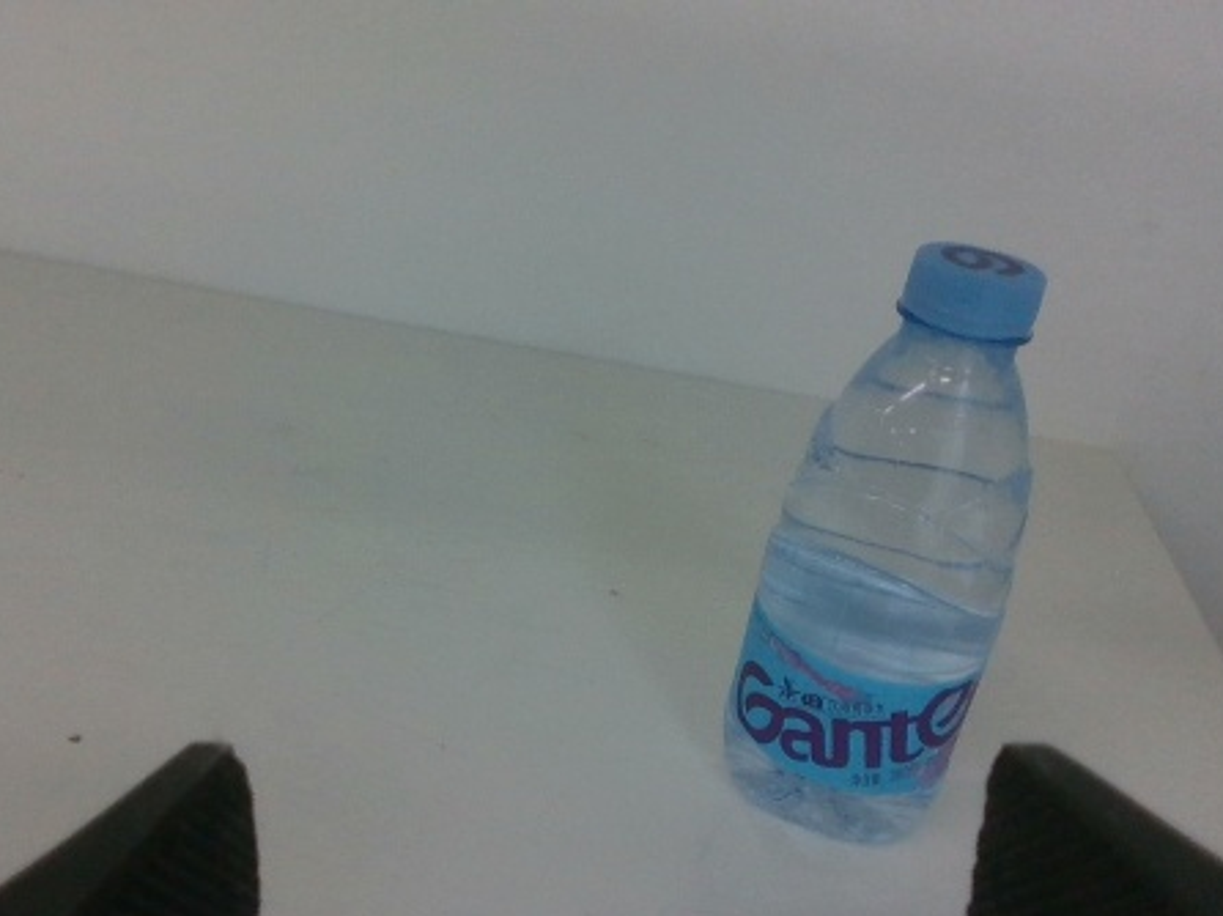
Operator: The blue cap is how far from the camera? Give it in inches. Digits only.
Robot: 11.3
Operator: For my lab report, what is the width of the bottle? Give it in inches. Digits only.
Robot: 2.4
Operator: 0.65 inches wide hole, the blue cap pass or not
Reply YES or NO.
Robot: NO.
Operator: How far away does the bottle sit from the point where this was shot? Give it in inches. Digits only.
Robot: 12.3
